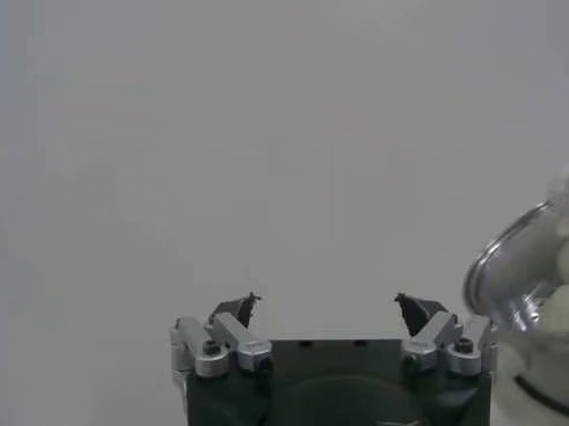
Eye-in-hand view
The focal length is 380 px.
The estimated depth of the spot at 507,138 from the camera is 58 cm.
The camera depth at the steamer at 508,284 is 39 cm.
Seen from the camera, the spot at 442,65 lies at a depth of 58 cm.
Along the camera's viewing axis, the spot at 298,166 is 62 cm out.
The real-world distance between the steamer at 508,284 and the spot at 100,377 is approximately 66 cm.
In camera coordinates, the spot at 306,331 has a depth of 64 cm.
The z-distance from the camera to the spot at 59,384 is 68 cm.
